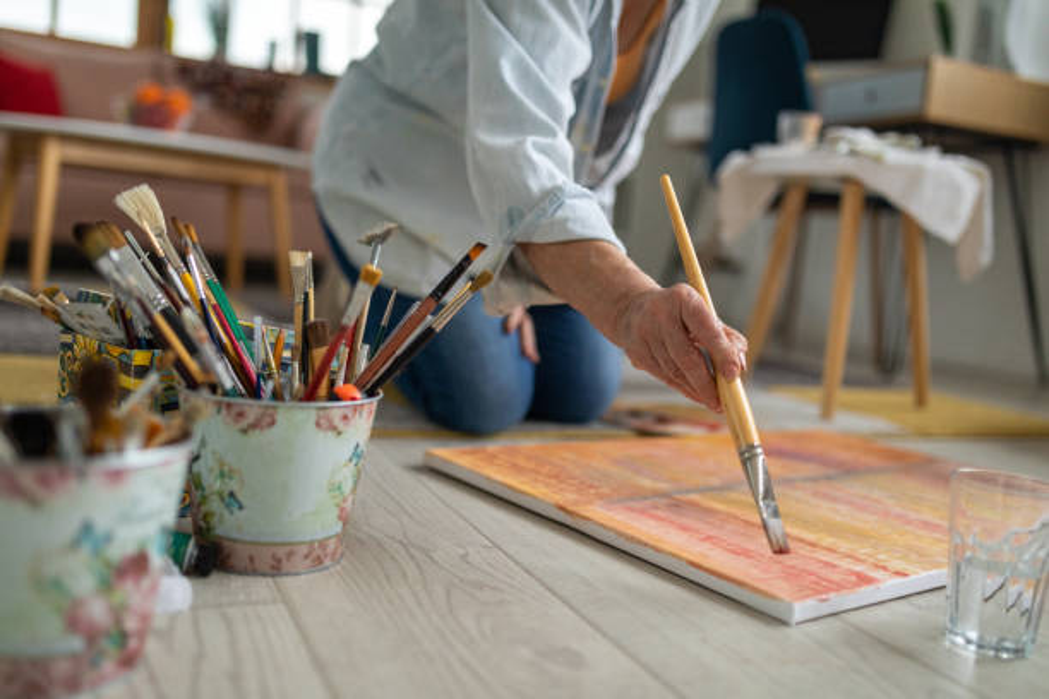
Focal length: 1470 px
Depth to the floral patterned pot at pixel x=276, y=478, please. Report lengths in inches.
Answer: 33.0 in
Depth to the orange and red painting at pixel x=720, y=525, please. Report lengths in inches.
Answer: 40.2 in
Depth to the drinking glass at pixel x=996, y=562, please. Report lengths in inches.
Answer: 33.3 in
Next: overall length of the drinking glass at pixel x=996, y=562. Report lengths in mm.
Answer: 106 mm
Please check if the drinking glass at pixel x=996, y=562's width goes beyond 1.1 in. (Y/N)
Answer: Y
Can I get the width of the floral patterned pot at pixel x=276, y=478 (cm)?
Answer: 11.5 cm
